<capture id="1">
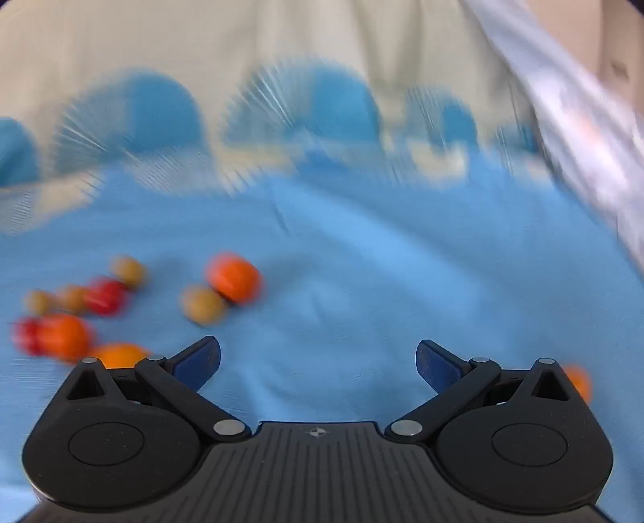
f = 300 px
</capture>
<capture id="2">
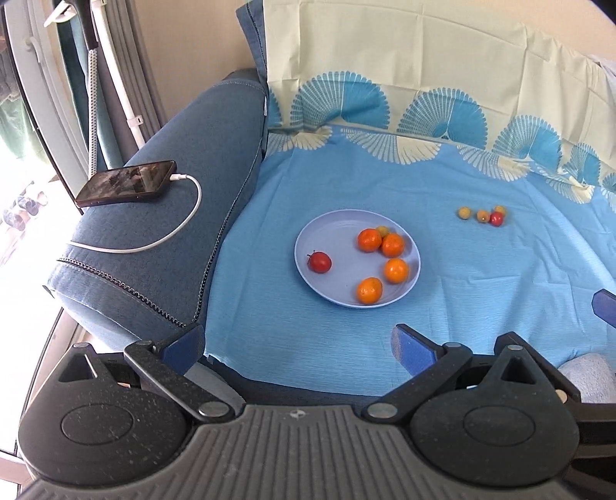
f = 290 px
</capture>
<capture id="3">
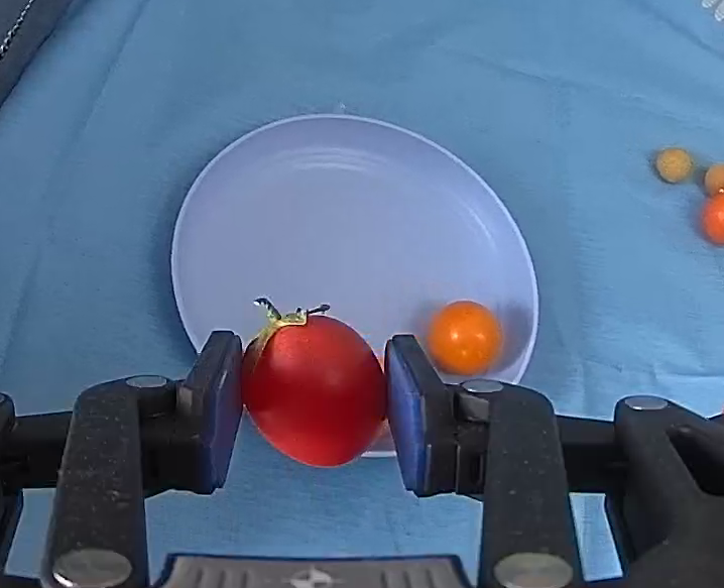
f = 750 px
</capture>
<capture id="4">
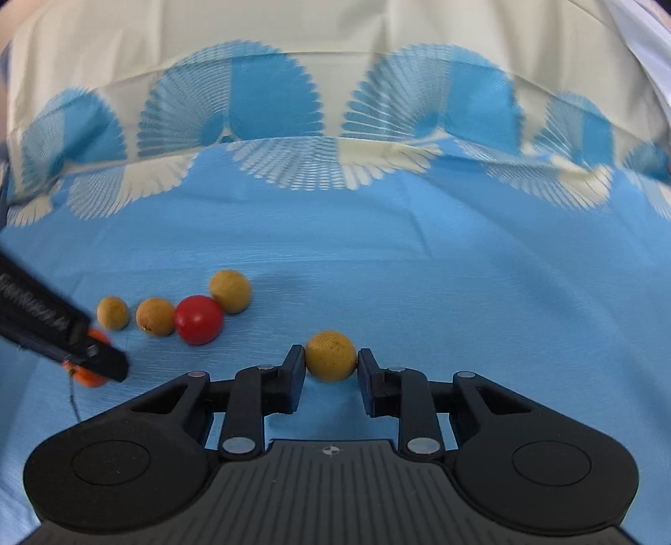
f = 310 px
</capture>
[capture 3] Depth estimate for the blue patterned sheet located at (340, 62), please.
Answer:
0.471 m
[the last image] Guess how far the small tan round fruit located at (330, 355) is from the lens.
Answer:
0.126 m
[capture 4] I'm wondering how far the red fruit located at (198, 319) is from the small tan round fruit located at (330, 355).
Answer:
0.089 m
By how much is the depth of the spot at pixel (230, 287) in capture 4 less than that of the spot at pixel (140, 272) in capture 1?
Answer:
0.036 m
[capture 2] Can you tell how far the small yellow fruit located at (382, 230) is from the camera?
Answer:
0.458 m
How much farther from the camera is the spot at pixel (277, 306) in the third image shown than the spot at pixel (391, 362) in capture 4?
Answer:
0.216 m
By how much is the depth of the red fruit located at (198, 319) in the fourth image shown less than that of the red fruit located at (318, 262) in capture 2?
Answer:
0.251 m
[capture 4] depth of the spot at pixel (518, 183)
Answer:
0.317 m
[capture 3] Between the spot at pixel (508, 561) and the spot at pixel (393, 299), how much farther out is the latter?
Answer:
0.333 m
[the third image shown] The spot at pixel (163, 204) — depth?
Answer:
0.388 m
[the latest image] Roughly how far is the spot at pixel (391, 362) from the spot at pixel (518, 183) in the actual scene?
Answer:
0.292 m
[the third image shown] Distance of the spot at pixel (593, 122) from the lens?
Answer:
0.509 m
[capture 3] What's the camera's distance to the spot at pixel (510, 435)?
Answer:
0.094 m
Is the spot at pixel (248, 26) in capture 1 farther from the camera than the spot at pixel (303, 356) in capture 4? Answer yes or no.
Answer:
yes
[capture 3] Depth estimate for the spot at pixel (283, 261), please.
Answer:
0.392 m
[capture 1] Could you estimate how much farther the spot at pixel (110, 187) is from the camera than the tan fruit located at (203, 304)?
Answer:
0.134 m
